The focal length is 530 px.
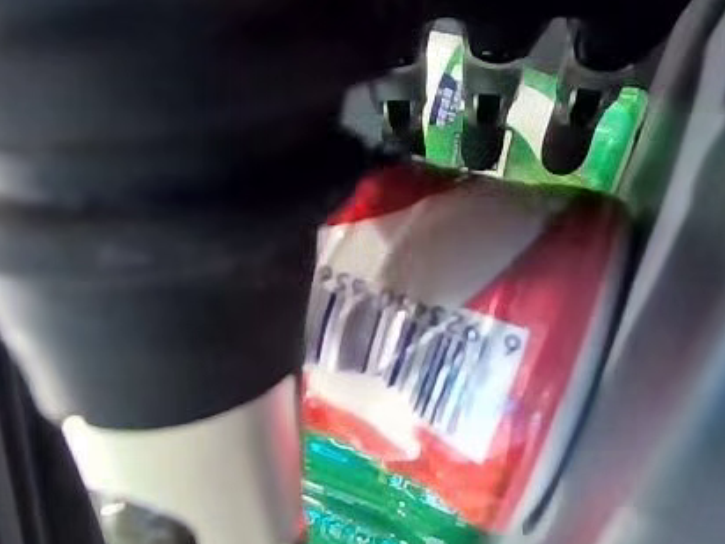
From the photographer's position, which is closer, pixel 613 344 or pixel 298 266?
pixel 298 266

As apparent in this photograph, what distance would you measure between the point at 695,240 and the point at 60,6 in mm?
73

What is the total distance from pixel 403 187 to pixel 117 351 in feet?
0.201

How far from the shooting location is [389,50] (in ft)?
0.204

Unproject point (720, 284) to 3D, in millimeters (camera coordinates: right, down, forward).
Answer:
(39, 1, 55)

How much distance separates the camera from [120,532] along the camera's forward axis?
7.5 centimetres

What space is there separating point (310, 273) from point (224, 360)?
1.5 cm

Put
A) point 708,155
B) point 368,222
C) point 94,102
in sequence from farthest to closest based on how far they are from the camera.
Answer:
point 368,222
point 708,155
point 94,102

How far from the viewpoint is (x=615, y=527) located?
0.067 m

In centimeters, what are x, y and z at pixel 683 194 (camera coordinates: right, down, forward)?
(4.9, -1.2, 7.7)

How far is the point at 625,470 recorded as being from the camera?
68mm

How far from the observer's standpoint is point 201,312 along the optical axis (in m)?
0.060

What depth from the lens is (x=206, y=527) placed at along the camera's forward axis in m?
0.075

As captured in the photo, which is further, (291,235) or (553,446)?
(553,446)

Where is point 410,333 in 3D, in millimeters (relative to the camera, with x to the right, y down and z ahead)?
(9, 11, 93)

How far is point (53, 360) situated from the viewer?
0.063 m

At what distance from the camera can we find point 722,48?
77mm

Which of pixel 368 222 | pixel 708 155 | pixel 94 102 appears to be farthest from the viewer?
pixel 368 222

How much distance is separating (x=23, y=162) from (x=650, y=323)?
3.07 inches

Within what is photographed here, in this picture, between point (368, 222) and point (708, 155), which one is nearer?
point (708, 155)

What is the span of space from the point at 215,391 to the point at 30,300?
2.2 cm

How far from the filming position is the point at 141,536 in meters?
0.075
